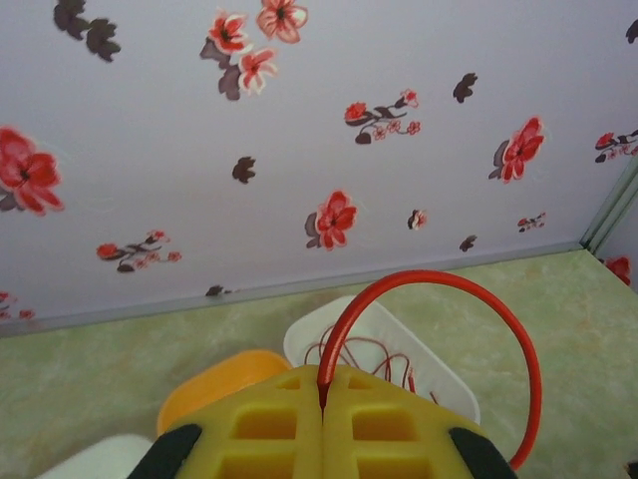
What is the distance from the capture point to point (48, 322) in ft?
1.980

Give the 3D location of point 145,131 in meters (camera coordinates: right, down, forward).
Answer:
(-0.213, -0.132, 0.477)

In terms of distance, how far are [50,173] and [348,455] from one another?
0.550 m

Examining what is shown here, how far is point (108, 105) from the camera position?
1.469 ft

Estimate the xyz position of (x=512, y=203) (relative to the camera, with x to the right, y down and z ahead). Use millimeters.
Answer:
(362, -67, 727)

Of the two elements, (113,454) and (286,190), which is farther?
(286,190)

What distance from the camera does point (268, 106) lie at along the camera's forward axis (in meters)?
0.498

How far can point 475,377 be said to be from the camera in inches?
22.24

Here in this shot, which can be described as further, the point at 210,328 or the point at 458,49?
the point at 210,328

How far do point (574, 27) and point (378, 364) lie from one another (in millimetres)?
546

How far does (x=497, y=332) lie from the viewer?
631mm

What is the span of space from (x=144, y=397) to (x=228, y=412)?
1.715 feet

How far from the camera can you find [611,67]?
0.593m

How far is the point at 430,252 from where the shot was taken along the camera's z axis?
75.5 cm

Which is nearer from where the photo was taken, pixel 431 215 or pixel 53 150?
pixel 53 150

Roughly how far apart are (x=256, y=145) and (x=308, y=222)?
0.521ft

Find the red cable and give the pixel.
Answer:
(439, 281)

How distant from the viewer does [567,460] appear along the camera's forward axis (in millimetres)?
485
